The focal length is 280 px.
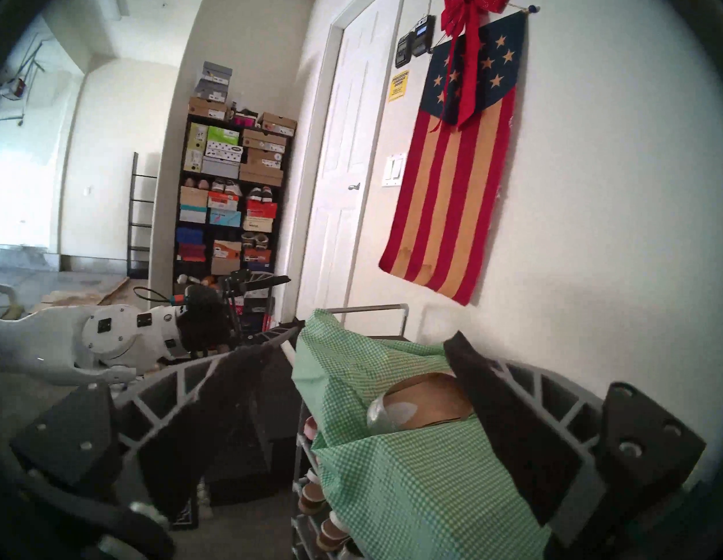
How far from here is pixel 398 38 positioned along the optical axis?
36.88 inches

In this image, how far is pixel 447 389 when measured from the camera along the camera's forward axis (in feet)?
1.58

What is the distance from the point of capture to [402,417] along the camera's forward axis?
43.0 centimetres

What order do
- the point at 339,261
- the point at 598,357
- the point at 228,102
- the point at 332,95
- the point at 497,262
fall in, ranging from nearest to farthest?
the point at 598,357, the point at 497,262, the point at 339,261, the point at 332,95, the point at 228,102

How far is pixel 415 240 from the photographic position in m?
0.80

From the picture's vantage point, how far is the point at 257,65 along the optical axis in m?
1.89

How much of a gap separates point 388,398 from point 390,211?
64.0 centimetres

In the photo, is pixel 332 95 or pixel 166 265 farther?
pixel 166 265

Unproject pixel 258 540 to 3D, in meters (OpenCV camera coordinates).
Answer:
(-0.406, 1.037, 0.922)

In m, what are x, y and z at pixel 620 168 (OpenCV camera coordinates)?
(0.428, -0.182, 0.381)

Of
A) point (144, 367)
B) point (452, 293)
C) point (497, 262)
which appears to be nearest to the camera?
point (144, 367)

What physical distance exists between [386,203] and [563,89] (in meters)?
0.59

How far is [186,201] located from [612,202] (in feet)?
6.91

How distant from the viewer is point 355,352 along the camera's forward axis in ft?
1.80

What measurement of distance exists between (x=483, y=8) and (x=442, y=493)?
101.4cm

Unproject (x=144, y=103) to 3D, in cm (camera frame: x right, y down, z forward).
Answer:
(-294.2, -239.3, 312.9)

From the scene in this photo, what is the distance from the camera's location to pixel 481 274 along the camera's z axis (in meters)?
0.62

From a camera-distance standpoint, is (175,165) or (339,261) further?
(175,165)

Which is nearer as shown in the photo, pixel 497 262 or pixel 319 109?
pixel 497 262

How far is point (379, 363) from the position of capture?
0.52 m

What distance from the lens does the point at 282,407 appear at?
131.4 cm

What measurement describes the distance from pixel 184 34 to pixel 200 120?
218.9 centimetres

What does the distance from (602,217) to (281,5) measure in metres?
2.75
